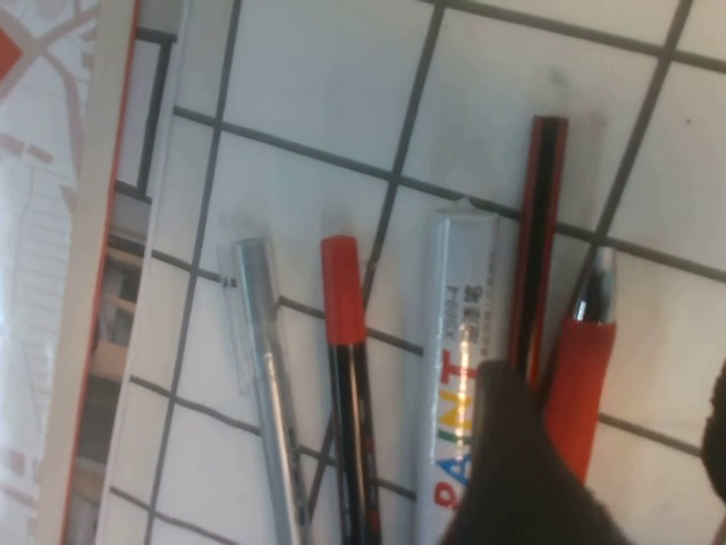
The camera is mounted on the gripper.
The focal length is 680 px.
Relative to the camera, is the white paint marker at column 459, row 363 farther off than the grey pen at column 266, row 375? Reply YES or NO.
NO
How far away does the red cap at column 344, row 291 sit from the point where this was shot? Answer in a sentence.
The red cap at column 344, row 291 appears at a camera distance of 16.7 cm.
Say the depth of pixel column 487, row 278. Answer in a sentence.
Seen from the camera, pixel column 487, row 278 lies at a depth of 15.1 cm.
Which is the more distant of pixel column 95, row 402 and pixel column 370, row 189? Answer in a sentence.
Of pixel column 95, row 402 and pixel column 370, row 189, the more remote from the camera is pixel column 95, row 402.
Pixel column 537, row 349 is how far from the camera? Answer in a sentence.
From where the picture was taken, pixel column 537, row 349 is about 15.9 cm away.
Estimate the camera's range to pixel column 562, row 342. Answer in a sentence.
Pixel column 562, row 342 appears at a camera distance of 15.5 cm.
